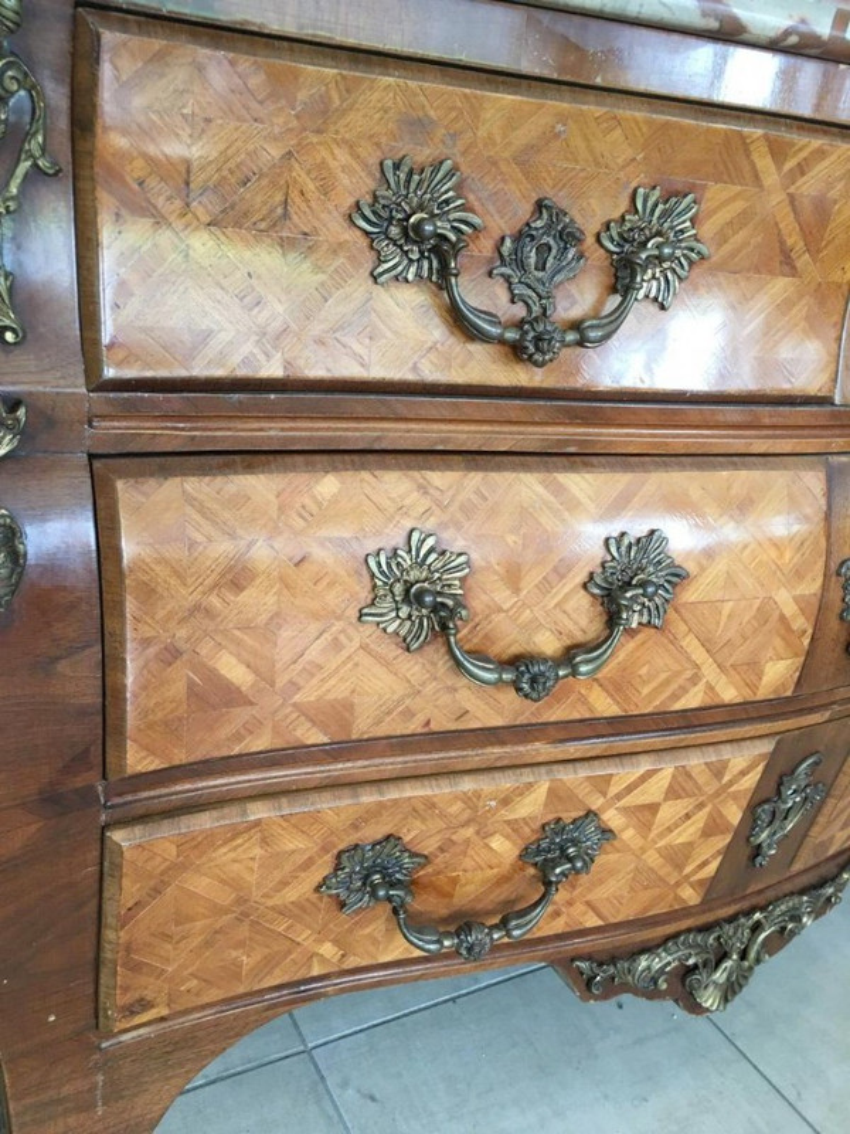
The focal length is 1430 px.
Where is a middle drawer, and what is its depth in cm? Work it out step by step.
Location: (531, 552)
Edges: (106, 614), (832, 569)
Size in pixels = sqrt((832 - 106)^2 + (614 - 569)^2) = 727 px
Physical size: about 37.0 cm
Distance from the camera = focal length * physical size / size in pixels = 1430 * 37.0 / 727 = 72.8 cm
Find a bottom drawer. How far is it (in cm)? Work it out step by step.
Location: (471, 845)
Edges: (108, 930), (748, 800)
Size in pixels = sqrt((748 - 108)^2 + (930 - 800)^2) = 653 px
Physical size: about 36.0 cm
Distance from the camera = focal length * physical size / size in pixels = 1430 * 36.0 / 653 = 78.8 cm
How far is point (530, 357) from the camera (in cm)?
70.6
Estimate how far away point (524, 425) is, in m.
0.73
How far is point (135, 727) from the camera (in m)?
0.69
